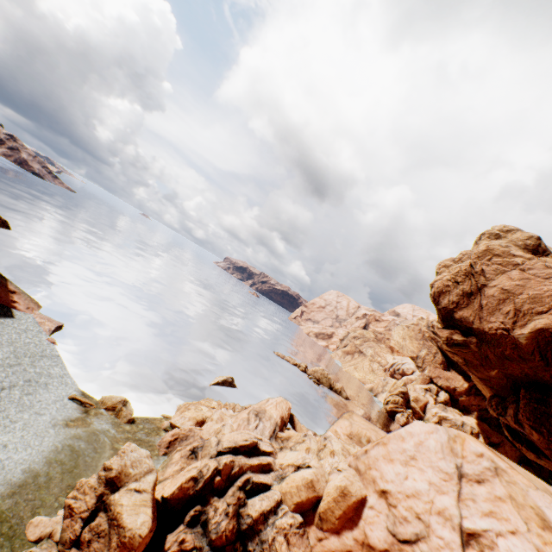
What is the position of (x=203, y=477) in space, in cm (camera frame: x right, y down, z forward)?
(-304, 850, 1165)

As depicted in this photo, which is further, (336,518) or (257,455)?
(257,455)

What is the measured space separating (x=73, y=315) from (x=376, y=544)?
1113 inches

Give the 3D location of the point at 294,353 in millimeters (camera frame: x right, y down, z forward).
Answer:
(4615, 19211, 68688)

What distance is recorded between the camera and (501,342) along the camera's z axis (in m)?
32.3

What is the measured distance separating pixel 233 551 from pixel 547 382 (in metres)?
40.2

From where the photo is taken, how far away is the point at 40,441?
12.1m

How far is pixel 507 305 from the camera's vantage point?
32.3 metres

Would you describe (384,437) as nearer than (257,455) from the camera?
Yes

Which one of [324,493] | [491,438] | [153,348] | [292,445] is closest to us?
[324,493]

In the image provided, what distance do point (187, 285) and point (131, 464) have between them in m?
65.4

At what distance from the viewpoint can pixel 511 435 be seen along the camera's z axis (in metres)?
37.9

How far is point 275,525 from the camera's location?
11.0 m

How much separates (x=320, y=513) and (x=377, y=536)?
2193 mm

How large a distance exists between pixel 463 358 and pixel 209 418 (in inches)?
1491

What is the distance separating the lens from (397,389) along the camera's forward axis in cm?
6397

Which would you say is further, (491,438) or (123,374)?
(491,438)

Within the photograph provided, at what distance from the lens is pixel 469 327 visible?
36406 millimetres

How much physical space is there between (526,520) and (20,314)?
29869mm

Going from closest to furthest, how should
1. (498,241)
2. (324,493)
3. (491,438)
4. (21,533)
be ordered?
(21,533) < (324,493) < (498,241) < (491,438)

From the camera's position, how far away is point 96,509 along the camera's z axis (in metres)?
9.66

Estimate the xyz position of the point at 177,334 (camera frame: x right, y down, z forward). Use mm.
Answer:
(-12937, 7627, 36156)

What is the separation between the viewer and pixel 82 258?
43719 millimetres
